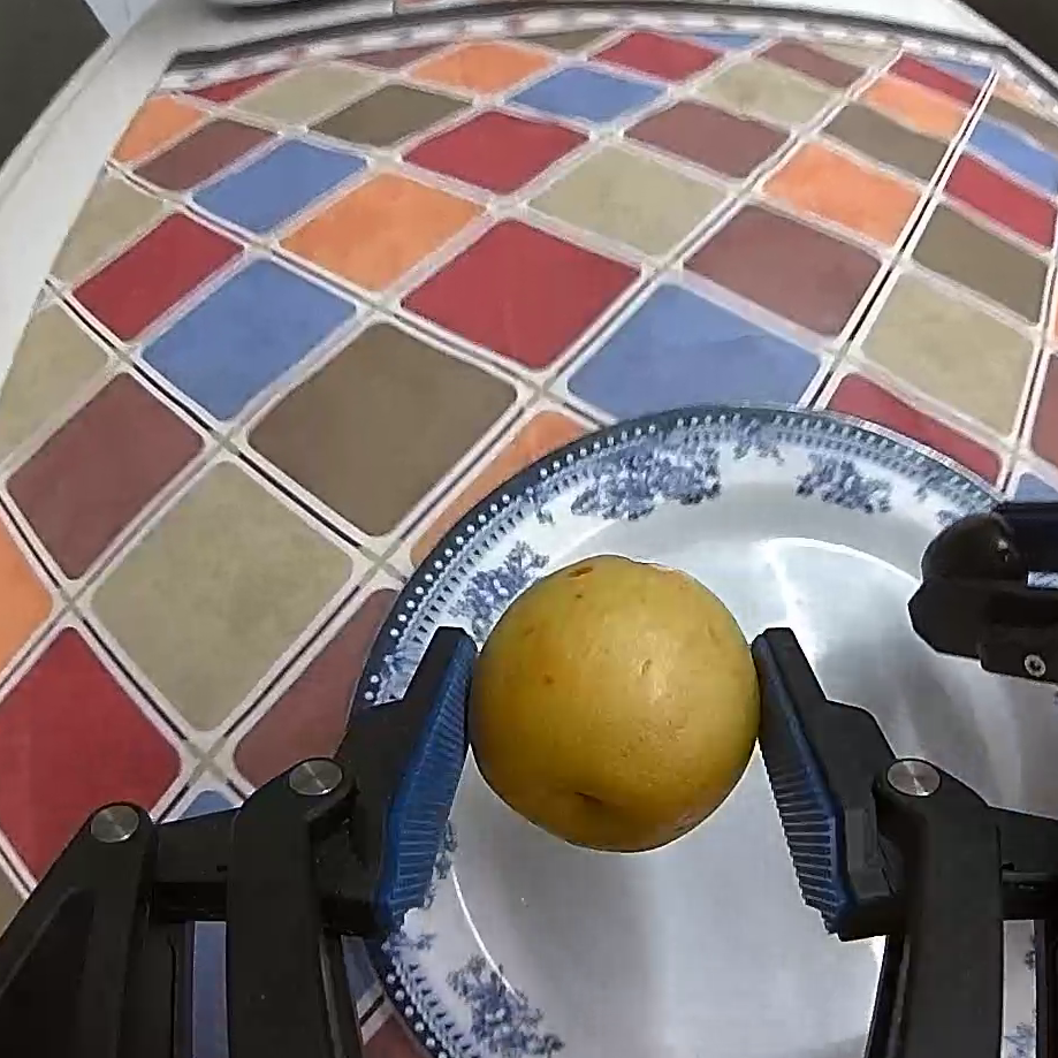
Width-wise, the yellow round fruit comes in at 1.7 inches.
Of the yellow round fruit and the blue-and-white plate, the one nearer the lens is the yellow round fruit.
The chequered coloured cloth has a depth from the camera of 10.2 inches.
